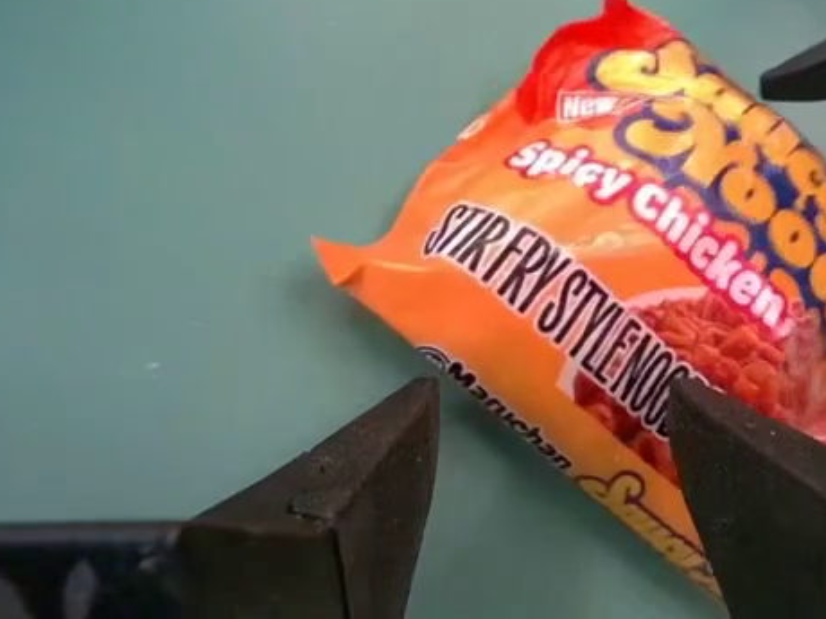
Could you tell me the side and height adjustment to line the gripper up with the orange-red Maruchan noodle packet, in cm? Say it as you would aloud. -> right: one centimetre / up: three centimetres
